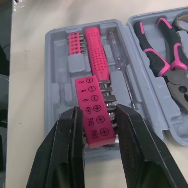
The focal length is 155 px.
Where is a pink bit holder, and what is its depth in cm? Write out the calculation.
Location: (90, 94)
Opposite edges: (87, 76), (102, 145)
Size in pixels = √((102 - 87)² + (145 - 76)²) = 71 px
Real size ≈ 4.8 cm
Distance from the camera = focal length × real size / size in pixels = 155 × 4.8 / 71 = 10.5 cm
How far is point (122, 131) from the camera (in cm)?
8.2
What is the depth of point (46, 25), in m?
0.283
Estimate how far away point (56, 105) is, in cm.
19.0
